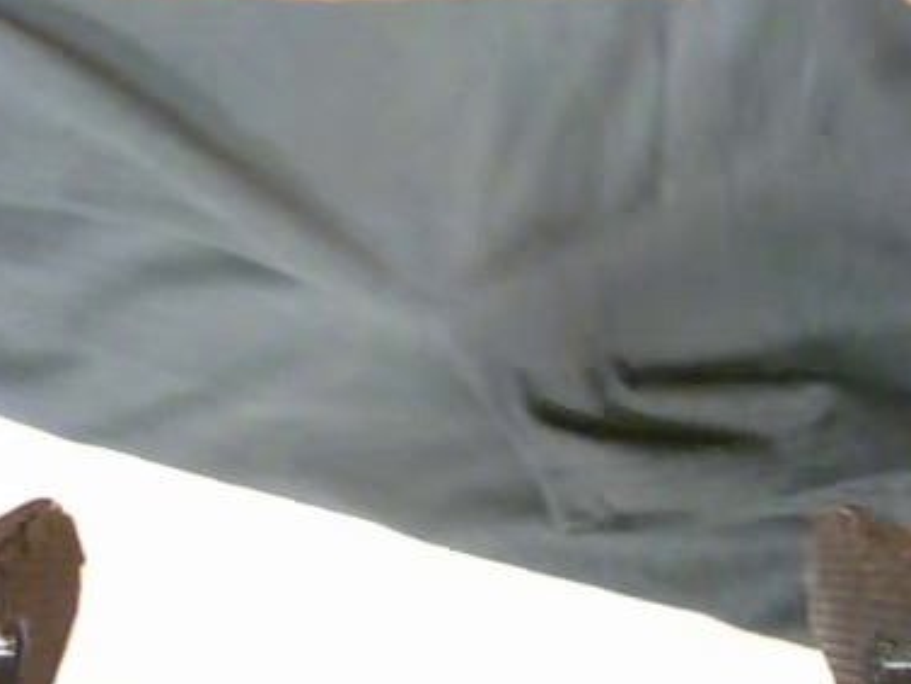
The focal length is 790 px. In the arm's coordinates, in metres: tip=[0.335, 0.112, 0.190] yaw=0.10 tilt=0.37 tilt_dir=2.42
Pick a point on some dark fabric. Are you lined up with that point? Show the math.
Dark fabric: pixel (537, 274)
Where the gripper would land: (587, 270)
Gap right in the image ≈ -0.018 m
Gap up in the image ≈ -0.002 m
Image right, in the arm's axes = (cos(yaw), sin(yaw)) = (cos(0.10), sin(0.10)) = (0.995, 0.100)
Image up, in the arm's axes = (-sin(yaw), cos(yaw)) = (-0.100, 0.995)
Move = gap right × image right + gap up × image up = -0.018 × (0.995, 0.100) + (-0.002) × (-0.100, 0.995) = (-0.018, -0.004) m
Goal = tip + move = (0.335, 0.112) + (-0.018, -0.004) = (0.317, 0.108) m
Distance to move = √((-0.018)² + (-0.004)²) = 0.018 m
Lined up (within 0.02 m)? 0.018 < 0.02, so yes
